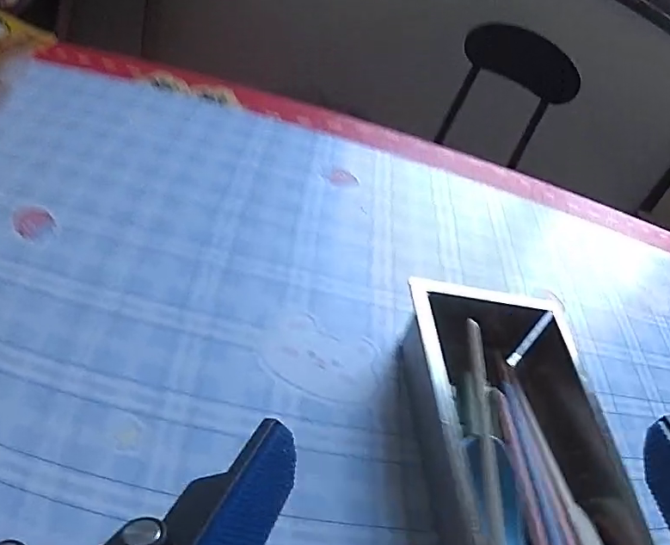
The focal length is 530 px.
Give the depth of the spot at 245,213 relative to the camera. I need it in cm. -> approximately 34.1 cm
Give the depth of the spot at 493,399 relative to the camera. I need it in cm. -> approximately 26.5 cm
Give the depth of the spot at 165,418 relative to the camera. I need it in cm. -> approximately 22.6 cm
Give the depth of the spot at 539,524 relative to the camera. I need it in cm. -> approximately 20.7 cm
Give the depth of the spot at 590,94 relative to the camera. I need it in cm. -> approximately 113.0 cm
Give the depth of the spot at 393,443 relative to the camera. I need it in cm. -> approximately 24.9 cm
